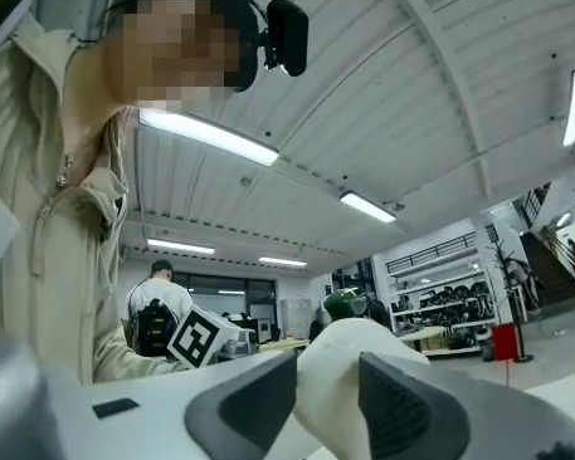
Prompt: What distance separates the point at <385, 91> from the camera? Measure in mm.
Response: 1449 millimetres

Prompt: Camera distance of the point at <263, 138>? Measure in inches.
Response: 79.0 inches

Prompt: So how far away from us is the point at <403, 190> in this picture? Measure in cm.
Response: 271.5 centimetres

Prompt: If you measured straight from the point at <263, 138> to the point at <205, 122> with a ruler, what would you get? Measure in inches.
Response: 27.3 inches

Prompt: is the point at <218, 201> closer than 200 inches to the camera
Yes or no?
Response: Yes

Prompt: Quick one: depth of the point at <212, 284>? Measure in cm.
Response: 481.9 centimetres

